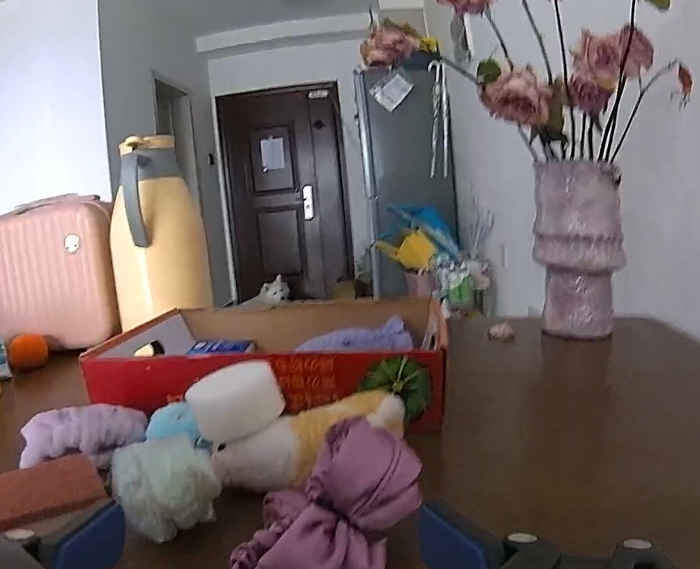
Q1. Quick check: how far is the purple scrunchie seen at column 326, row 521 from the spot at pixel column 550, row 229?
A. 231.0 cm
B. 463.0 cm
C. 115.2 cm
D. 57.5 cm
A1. D

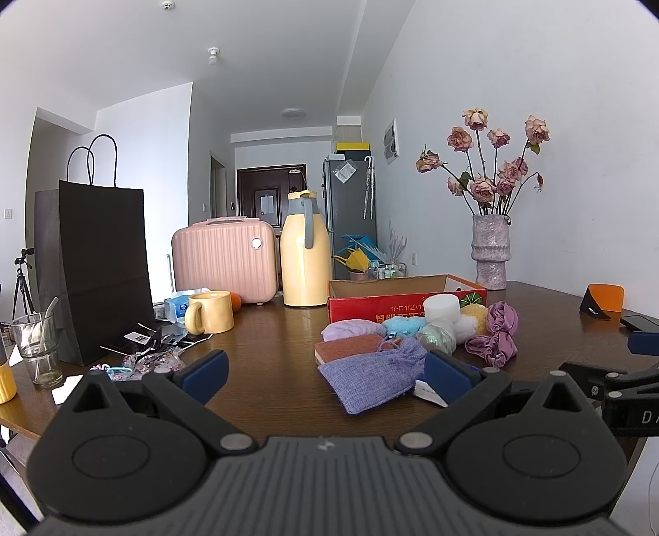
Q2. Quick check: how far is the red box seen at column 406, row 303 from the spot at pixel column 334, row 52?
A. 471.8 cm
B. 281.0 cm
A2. B

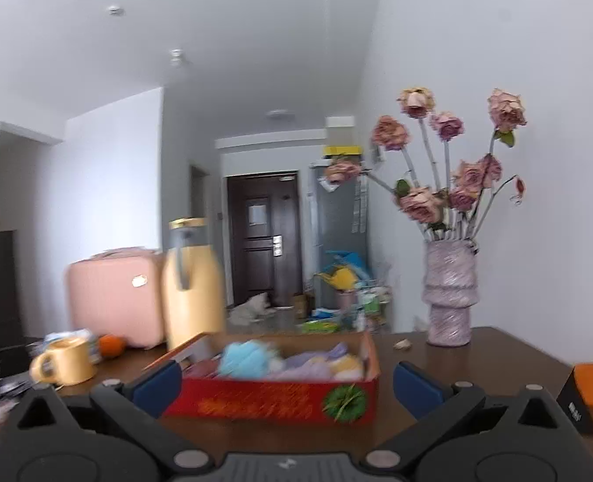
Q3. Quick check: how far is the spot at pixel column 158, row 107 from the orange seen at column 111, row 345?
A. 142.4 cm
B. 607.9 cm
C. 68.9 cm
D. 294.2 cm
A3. D

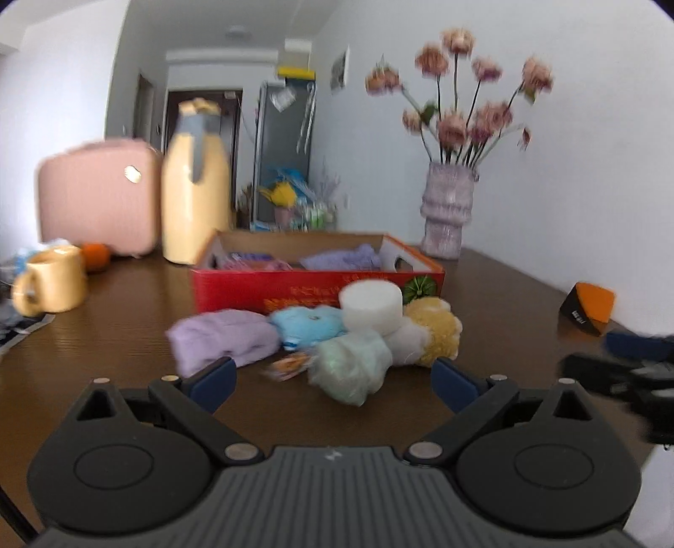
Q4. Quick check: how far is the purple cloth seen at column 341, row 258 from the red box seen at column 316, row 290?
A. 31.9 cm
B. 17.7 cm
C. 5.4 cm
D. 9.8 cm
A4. B

